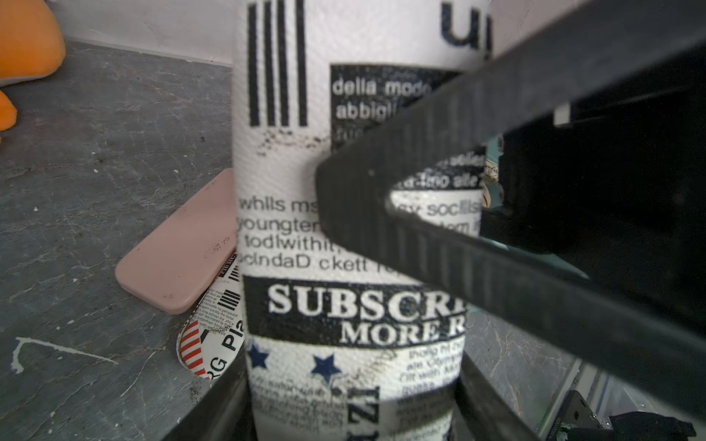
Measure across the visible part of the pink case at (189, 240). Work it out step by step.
Real span ~ 7.3 cm
Edge pixels: (168, 217), (217, 272)
Span in the image = sqrt((217 - 168)**2 + (272 - 217)**2) = 74 px
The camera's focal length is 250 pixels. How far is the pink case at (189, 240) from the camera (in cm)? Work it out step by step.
Depth = focal length * real span / span in the image = 250 * 7.3 / 74 = 24.7 cm
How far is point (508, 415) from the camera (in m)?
0.062
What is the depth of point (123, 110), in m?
0.325
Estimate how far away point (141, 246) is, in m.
0.231
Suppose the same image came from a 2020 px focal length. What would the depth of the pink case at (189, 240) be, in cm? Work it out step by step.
Depth = focal length * real span / span in the image = 2020 * 7.3 / 74 = 199.3 cm
